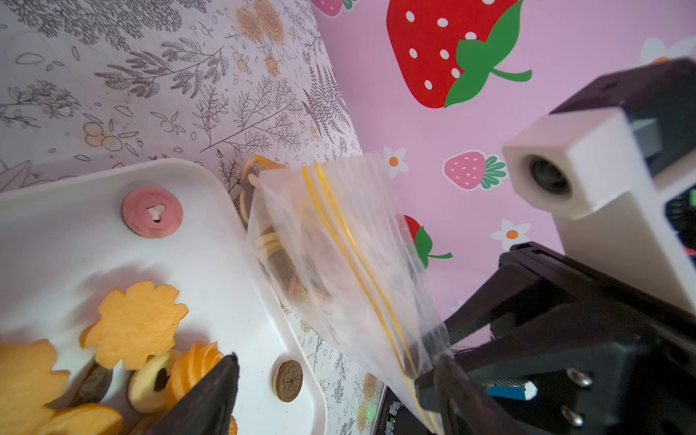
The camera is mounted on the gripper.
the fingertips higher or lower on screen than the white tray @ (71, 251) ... Lower
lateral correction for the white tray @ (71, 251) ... Left
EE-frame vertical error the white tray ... Up: 2.2 centimetres
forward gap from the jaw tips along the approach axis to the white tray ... 4.2 centimetres
